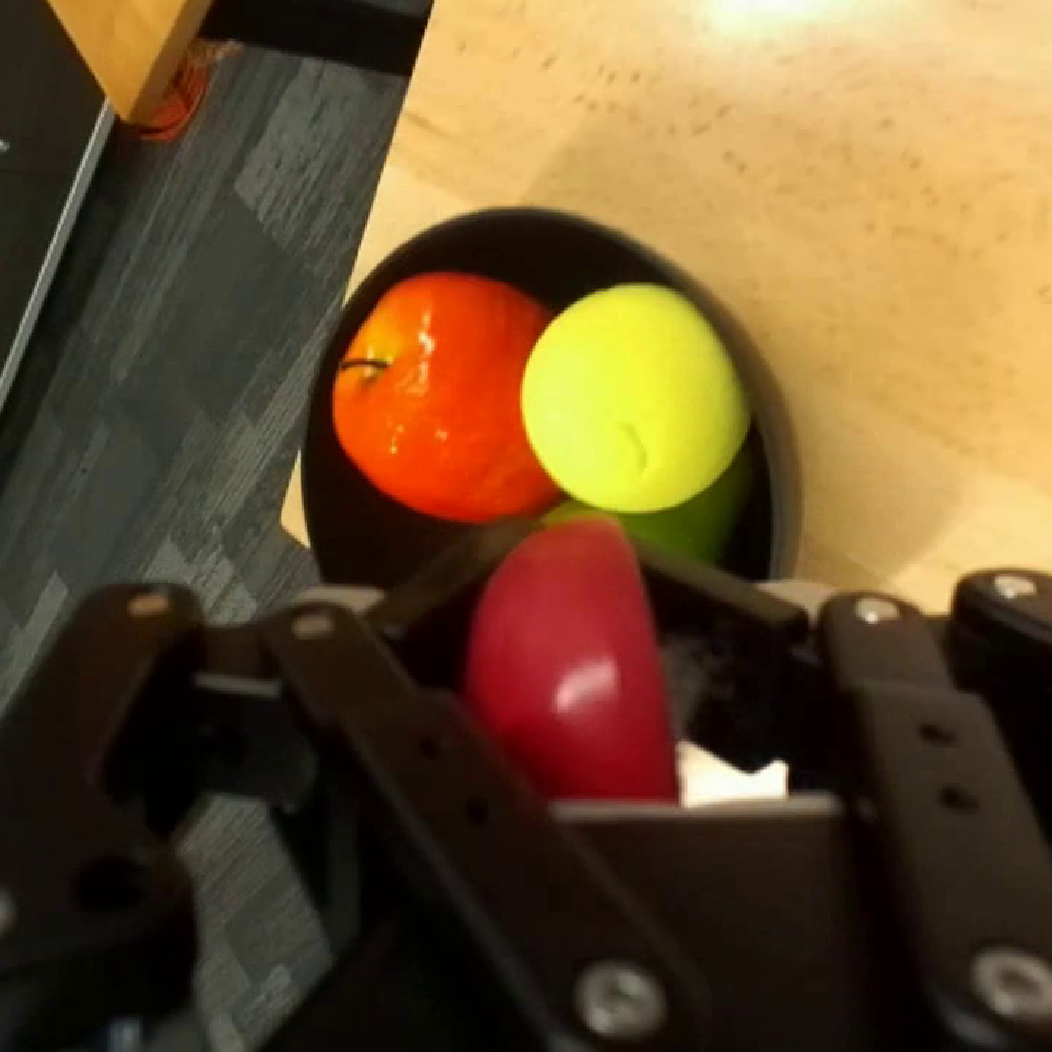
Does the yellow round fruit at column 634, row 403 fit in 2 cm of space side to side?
No

